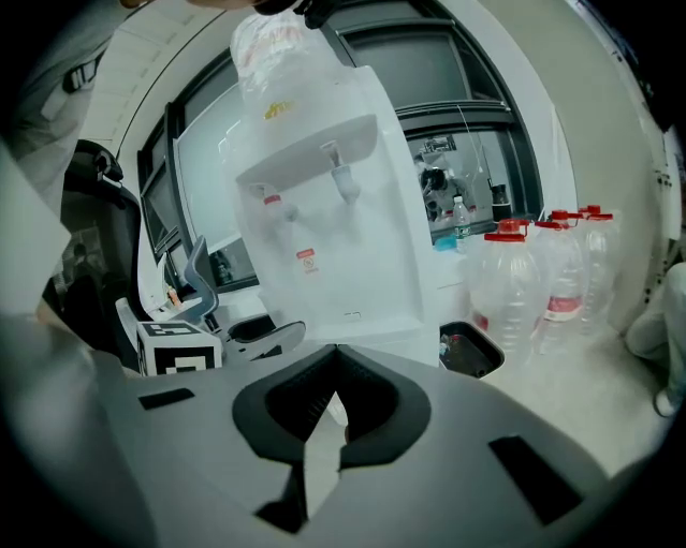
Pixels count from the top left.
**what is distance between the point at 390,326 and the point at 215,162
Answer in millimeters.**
~1549 millimeters.

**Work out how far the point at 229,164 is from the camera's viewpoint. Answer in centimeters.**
~21.2 centimeters.

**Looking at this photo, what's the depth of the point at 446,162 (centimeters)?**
~74.0 centimeters.

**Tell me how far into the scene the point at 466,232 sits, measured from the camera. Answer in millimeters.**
~535 millimeters.

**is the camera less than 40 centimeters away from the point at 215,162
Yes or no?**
No.

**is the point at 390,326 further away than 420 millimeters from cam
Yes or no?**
No.

